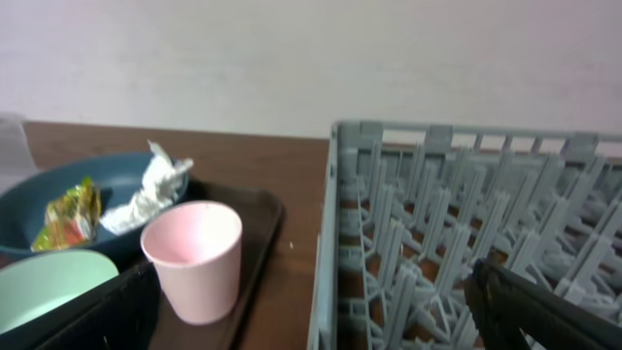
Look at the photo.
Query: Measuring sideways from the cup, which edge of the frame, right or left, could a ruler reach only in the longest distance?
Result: right
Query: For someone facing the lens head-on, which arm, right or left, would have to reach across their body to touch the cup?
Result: left
